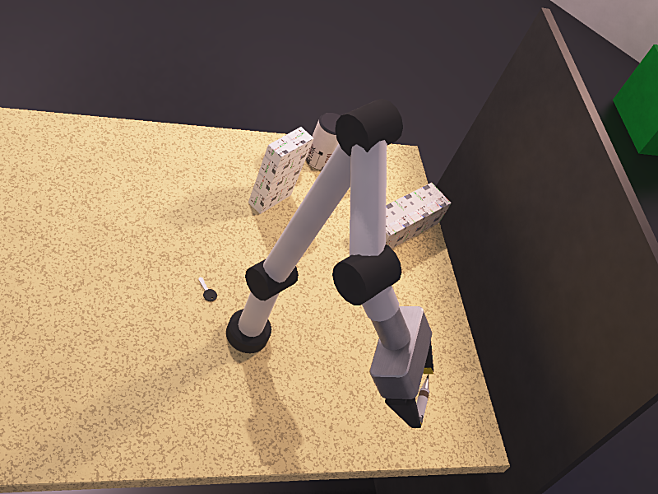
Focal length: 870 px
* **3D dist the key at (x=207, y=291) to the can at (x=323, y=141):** 0.4 m
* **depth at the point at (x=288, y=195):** 1.9 m
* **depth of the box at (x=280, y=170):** 1.7 m
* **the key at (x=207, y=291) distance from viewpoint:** 1.7 m
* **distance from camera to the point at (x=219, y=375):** 1.6 m
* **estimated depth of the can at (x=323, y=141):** 1.9 m
